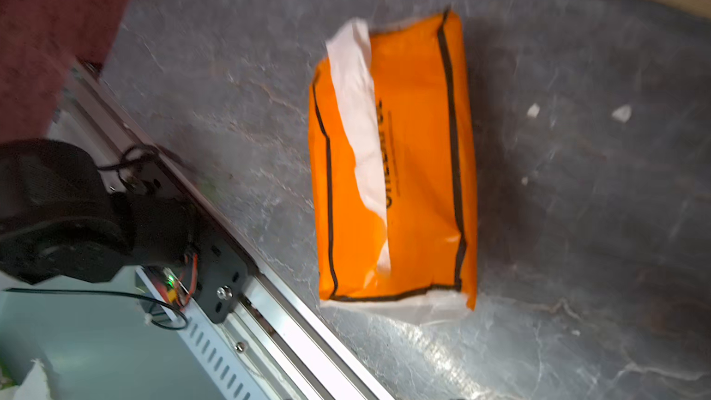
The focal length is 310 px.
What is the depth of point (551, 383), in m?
0.200
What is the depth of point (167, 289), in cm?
33.5
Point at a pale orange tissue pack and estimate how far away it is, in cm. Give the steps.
Pixel: (390, 117)
Opposite edges: (312, 176), (475, 164)
Apparent size = √((475 - 312)² + (176 - 164)²) = 163 px
Real size ≈ 9.1 cm
Depth = focal length · real size / apparent size = 310 · 9.1 / 163 = 17.3 cm
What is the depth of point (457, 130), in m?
0.157
